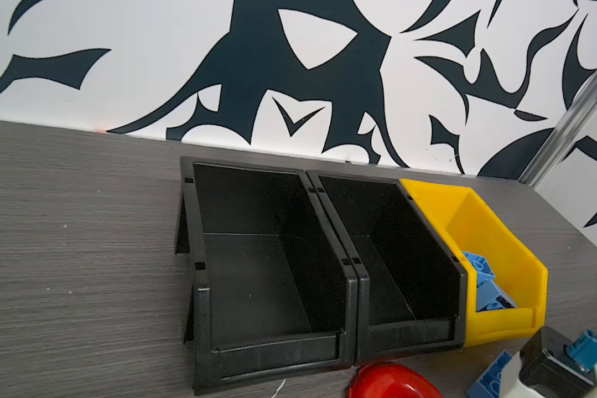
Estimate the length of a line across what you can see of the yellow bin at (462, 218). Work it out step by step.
Physical size ≈ 18.8 cm
Opposite edges: (458, 186), (517, 337)
Size in pixels = √((517 - 458)² + (337 - 186)²) = 162 px
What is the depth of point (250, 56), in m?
0.493
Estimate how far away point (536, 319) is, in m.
0.389
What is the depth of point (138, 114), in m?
0.489
